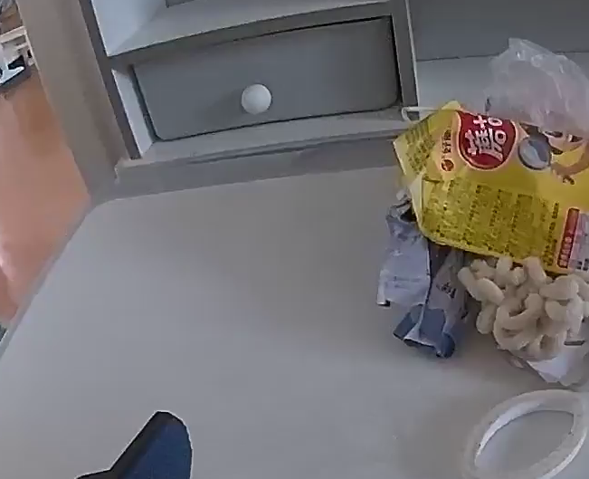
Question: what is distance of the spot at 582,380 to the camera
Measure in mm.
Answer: 212 mm.

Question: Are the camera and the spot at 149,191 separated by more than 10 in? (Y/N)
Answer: Y

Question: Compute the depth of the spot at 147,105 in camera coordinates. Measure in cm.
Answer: Depth: 49.8 cm.

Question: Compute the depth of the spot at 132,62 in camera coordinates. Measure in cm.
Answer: Its depth is about 45.0 cm.

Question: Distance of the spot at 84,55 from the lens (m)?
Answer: It's roughly 0.633 m from the lens.

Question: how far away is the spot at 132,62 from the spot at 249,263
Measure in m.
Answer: Straight line: 0.229 m.

